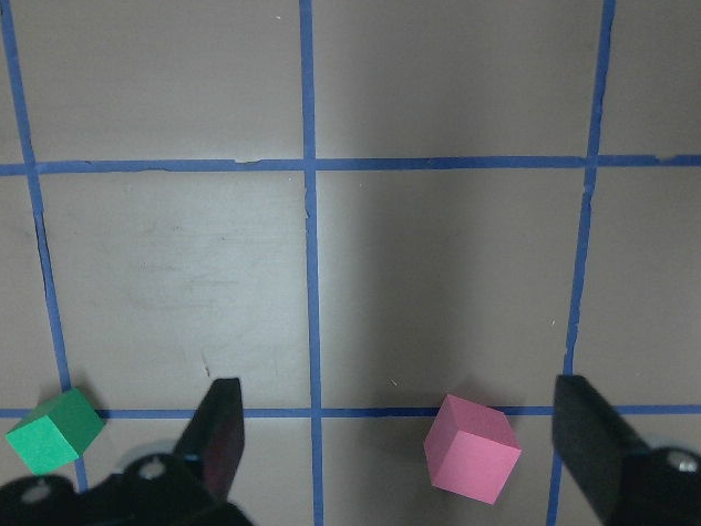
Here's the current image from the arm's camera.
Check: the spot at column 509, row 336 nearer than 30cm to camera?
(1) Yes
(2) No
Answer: 2
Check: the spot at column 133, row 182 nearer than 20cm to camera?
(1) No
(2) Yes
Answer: 1
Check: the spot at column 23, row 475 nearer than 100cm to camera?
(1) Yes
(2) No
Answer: 1
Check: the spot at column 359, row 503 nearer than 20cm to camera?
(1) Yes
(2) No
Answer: 2
